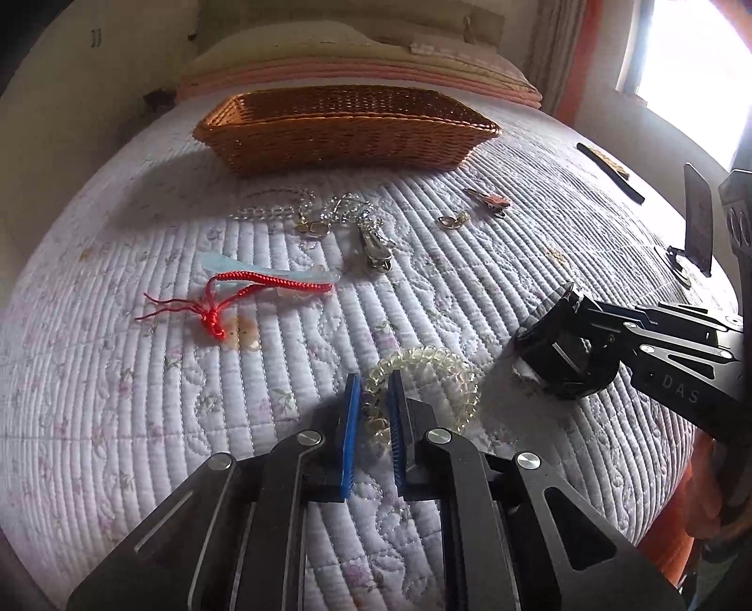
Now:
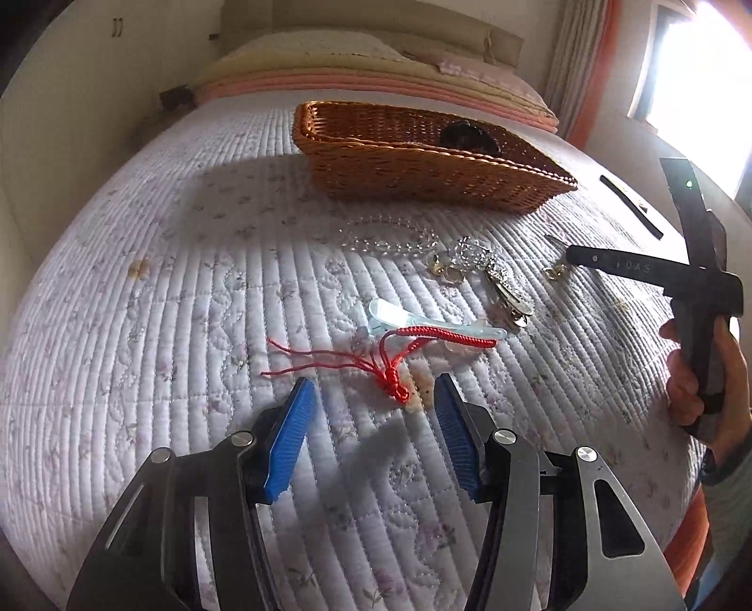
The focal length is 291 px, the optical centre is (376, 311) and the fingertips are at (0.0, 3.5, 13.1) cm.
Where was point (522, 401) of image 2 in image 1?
[354, 351]
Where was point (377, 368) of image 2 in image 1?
[205, 310]
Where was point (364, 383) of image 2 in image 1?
[197, 324]
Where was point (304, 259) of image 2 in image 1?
[193, 231]
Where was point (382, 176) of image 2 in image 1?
[270, 150]
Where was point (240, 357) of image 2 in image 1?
[128, 309]
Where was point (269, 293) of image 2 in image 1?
[160, 260]
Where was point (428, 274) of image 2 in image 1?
[294, 231]
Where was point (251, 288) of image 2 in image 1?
[150, 258]
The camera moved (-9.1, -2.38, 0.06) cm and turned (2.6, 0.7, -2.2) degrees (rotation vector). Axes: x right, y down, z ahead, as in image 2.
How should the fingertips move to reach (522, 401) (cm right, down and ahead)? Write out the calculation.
Same point in image 1: (354, 351)
Lens distortion: too large to triangulate
Depth ≈ 13.5 cm
Right of the camera ≈ 7.8 cm
Down from the camera ≈ 4.8 cm
Offset = (right, down, depth) − fingertips = (7.8, 4.8, 13.5) − (0.0, 3.5, 13.1) = (7.8, 1.3, 0.4) cm
Between the fingers? no
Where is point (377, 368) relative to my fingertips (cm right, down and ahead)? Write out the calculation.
Same point in image 1: (205, 310)
Lens distortion: too large to triangulate
Depth ≈ 13.1 cm
Right of the camera = (x − centre x) × depth / focal length = (377 − 376) × 13.1 / 291 = 0.0 cm
Down from the camera = (y − centre y) × depth / focal length = (368 − 311) × 13.1 / 291 = 2.6 cm
Offset = (right, down, depth) − fingertips = (0.0, 2.6, 13.1) − (0.0, 3.5, 13.1) = (0.0, -0.9, 0.0) cm
Between the fingers? yes
